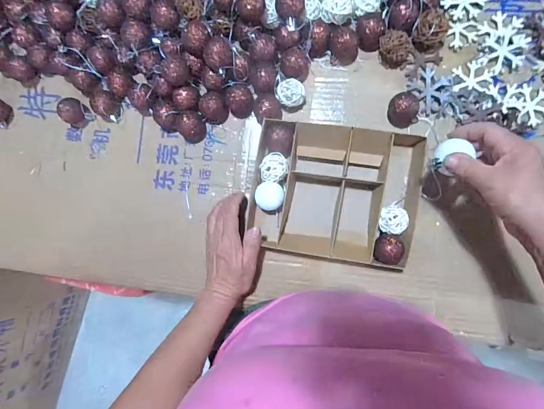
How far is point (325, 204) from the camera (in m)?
0.414
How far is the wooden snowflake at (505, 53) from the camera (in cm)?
42.3
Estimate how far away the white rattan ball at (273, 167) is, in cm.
44.3
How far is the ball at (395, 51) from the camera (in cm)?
43.0
